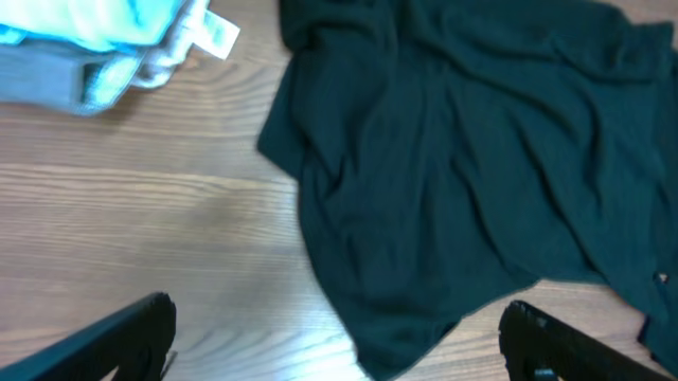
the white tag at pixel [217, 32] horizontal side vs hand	left
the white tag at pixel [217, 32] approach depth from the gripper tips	323 mm
